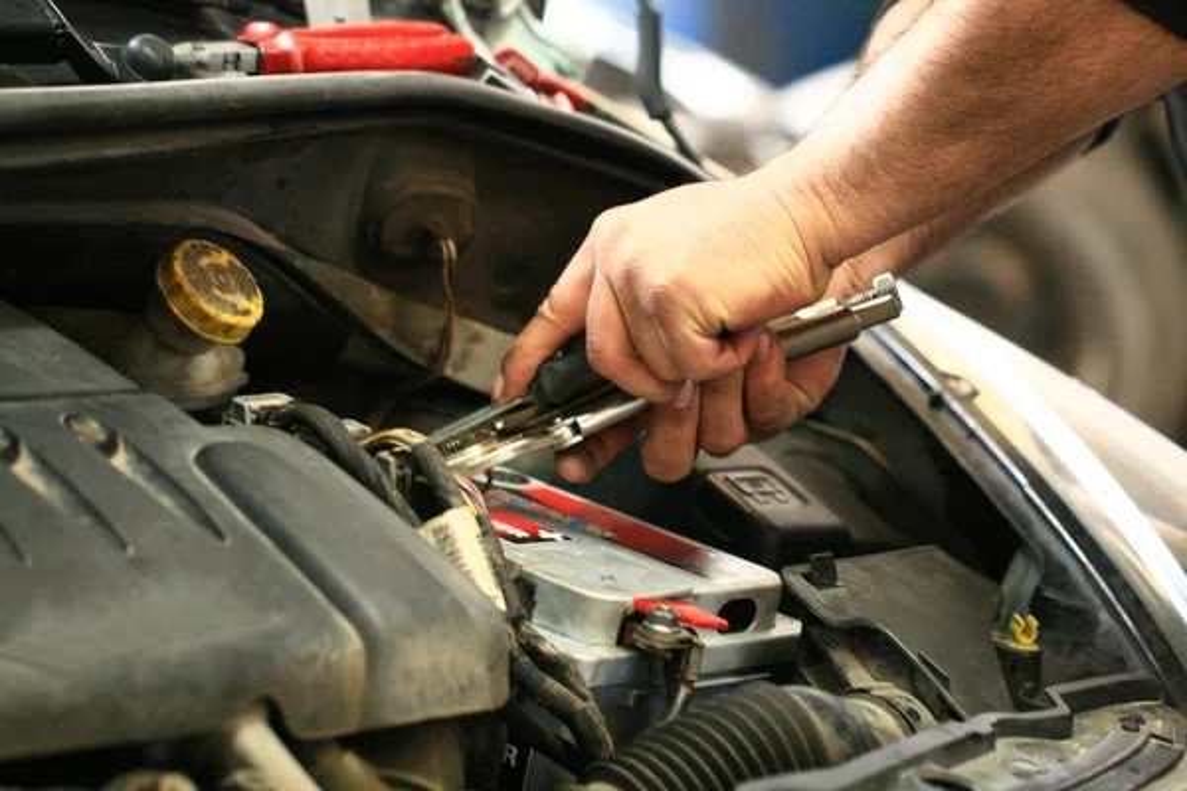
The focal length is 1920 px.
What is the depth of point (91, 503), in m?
0.761
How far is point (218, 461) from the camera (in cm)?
80.7
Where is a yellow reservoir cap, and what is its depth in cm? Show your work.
Pixel: (210, 291)
Edge pixels: (169, 254), (250, 331)
Span in the image = √((250 − 169)² + (331 − 254)²) = 112 px
Actual span ≈ 5.5 cm
Distance from the camera = focal length × actual span / span in the image = 1920 × 5.5 / 112 = 94.3 cm
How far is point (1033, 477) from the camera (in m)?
1.116
